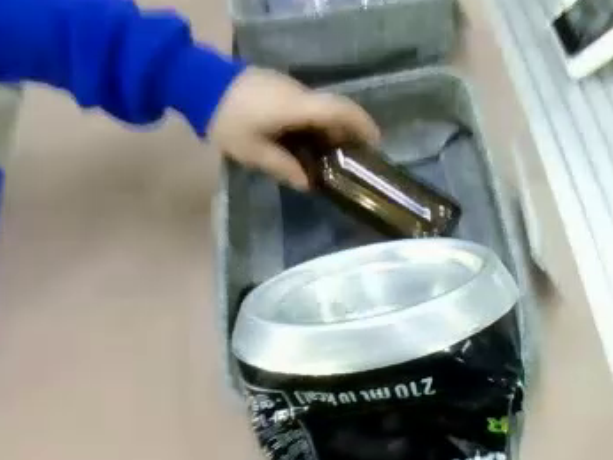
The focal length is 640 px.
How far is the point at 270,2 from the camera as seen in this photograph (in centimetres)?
75.7

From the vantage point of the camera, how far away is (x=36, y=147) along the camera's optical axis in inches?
29.24

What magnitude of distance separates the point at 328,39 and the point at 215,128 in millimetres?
175

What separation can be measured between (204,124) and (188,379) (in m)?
0.217

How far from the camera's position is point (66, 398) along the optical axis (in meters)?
0.562

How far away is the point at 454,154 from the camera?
22.99 inches

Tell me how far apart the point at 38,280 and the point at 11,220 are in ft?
0.339

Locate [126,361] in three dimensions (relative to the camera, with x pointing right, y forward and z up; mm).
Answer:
(-166, 565, -116)

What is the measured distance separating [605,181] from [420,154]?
0.261m

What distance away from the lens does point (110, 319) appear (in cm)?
59.2

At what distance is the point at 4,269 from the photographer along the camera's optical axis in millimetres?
659

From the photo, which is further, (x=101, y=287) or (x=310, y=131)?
(x=101, y=287)

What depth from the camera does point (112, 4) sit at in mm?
488

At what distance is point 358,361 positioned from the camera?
9.7cm

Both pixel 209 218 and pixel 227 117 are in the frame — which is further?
pixel 209 218

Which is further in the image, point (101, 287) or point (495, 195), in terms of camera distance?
point (101, 287)

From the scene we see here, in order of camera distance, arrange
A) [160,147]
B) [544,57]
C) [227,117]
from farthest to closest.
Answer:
1. [544,57]
2. [160,147]
3. [227,117]

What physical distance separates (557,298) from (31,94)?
2.286 ft

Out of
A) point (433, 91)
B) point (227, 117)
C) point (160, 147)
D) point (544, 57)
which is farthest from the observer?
point (544, 57)

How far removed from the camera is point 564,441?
1.444 feet

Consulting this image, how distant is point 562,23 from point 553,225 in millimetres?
409

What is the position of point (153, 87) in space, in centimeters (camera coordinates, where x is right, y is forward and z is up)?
(-12.1, 48.8, 11.3)

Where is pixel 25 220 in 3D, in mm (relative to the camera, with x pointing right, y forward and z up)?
(-320, 688, 18)
